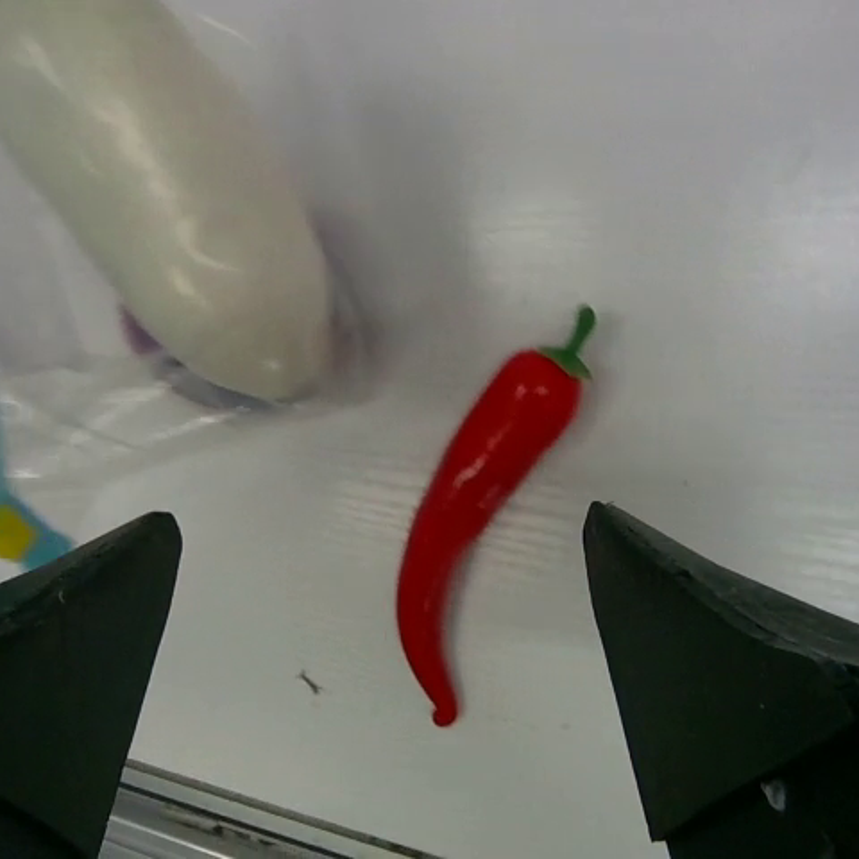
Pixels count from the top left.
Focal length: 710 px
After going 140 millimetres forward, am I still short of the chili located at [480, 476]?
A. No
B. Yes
A. No
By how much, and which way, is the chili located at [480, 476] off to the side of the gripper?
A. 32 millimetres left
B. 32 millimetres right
B. 32 millimetres right
